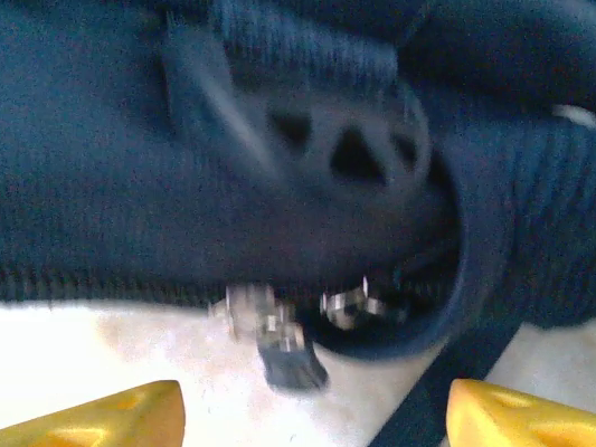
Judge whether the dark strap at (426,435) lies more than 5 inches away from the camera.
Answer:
Yes
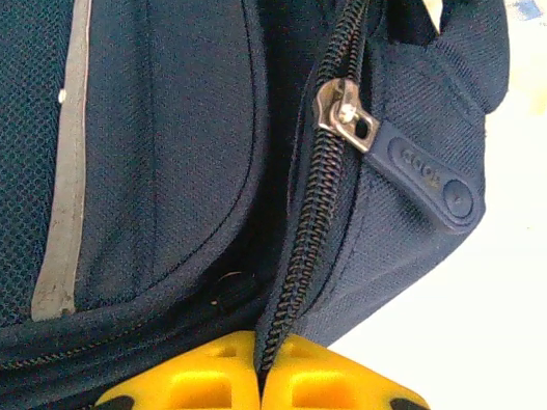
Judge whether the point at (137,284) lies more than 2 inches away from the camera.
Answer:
Yes
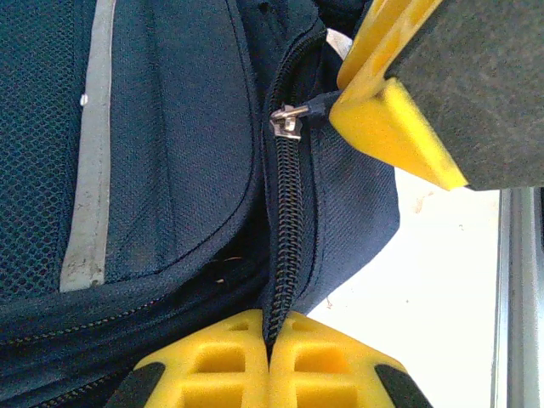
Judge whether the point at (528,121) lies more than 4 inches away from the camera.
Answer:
No
